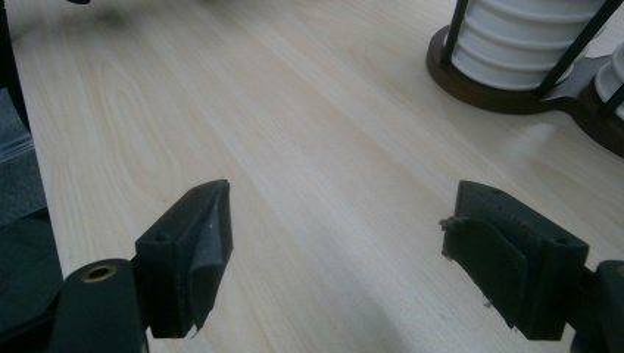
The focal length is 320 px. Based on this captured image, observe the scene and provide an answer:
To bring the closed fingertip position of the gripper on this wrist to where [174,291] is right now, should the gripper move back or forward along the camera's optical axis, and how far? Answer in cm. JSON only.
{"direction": "back", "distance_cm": 4.6}

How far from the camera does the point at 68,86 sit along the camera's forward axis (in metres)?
0.26

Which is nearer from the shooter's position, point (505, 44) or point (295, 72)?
point (505, 44)

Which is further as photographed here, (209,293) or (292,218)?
(292,218)

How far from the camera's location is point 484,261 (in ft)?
0.27

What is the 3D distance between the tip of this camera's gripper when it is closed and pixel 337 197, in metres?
0.07

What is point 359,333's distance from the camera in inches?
5.60

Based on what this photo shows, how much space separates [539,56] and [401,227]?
5.31 inches

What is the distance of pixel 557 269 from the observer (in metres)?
0.06

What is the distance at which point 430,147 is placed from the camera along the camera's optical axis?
0.20m

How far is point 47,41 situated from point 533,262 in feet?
1.33

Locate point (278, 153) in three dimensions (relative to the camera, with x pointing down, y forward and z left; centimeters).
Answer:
(-1.5, 20.8, 2.1)

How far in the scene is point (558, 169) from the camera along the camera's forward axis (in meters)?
0.19

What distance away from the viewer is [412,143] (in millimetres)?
207

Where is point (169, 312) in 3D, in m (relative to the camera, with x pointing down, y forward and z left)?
(0.029, 0.068, 0.030)

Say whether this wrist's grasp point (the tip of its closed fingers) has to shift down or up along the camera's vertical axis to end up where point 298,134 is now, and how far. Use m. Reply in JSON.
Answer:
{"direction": "up", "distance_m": 0.035}

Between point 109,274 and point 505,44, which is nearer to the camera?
point 109,274

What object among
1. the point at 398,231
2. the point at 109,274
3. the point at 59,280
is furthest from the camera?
the point at 59,280

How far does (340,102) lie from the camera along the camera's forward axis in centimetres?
23.4

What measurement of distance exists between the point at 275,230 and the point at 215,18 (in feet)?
0.81

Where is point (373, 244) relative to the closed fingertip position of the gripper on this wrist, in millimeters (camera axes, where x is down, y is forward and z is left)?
(29, 54, -23)

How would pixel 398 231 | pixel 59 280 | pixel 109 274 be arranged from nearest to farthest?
pixel 109 274 < pixel 398 231 < pixel 59 280

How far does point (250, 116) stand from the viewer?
9.01 inches

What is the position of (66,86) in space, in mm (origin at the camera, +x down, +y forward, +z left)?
(-74, 260, 201)

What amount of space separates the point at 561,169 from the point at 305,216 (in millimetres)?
154

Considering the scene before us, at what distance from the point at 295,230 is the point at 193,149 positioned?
3.67 inches
